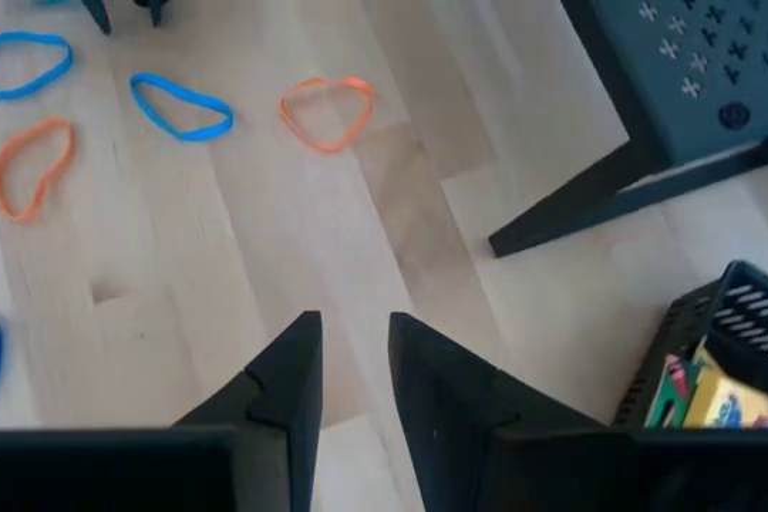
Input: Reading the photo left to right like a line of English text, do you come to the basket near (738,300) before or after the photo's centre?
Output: after
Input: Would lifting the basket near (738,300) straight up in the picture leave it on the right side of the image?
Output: yes
